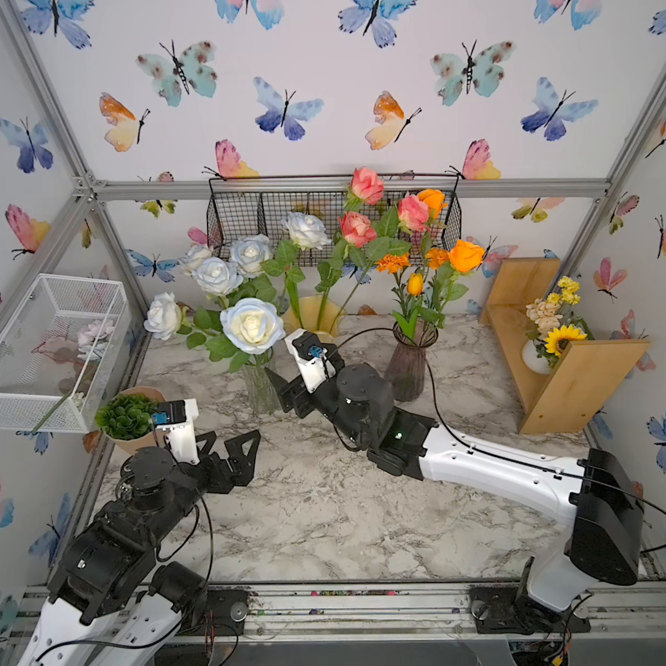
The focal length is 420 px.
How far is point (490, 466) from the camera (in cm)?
49.8
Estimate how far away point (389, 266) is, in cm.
84.9
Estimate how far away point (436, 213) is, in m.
0.878
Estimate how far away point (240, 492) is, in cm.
89.9
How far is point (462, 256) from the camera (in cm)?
79.0
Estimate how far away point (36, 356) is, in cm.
75.3
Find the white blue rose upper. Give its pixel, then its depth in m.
(165, 318), 0.718 m
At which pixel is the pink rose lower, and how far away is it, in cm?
(413, 210), 78.1 cm
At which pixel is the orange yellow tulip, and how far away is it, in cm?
(417, 284), 86.1 cm
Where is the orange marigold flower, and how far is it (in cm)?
(392, 264), 84.8 cm
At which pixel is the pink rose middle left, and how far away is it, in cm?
(358, 228), 81.6 cm
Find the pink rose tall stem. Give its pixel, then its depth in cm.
(367, 183), 81.0 cm
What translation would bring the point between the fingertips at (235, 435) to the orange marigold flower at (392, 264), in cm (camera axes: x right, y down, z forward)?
28.1, -31.3, 17.0
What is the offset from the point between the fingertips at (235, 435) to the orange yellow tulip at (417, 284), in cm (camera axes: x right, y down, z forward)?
33.4, -27.5, 18.3
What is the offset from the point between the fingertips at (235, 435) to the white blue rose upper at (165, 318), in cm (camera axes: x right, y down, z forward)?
-12.9, -19.2, 4.0
